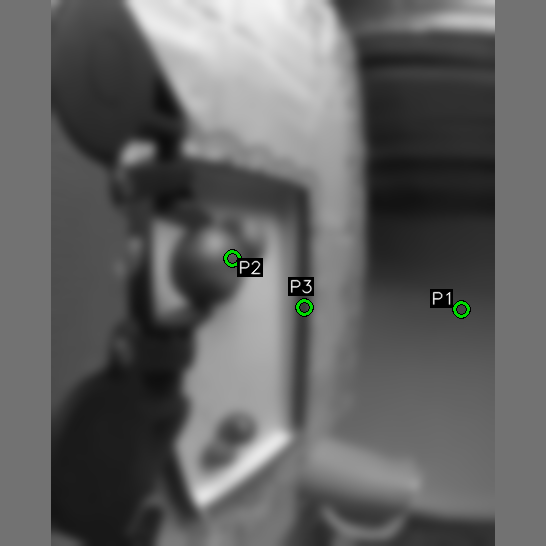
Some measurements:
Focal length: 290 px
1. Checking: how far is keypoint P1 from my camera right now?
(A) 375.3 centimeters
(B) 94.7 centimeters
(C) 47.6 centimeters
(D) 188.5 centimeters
B
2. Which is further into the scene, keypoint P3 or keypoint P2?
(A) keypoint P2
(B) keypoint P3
B
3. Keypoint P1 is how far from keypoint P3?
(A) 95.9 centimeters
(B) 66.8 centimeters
A
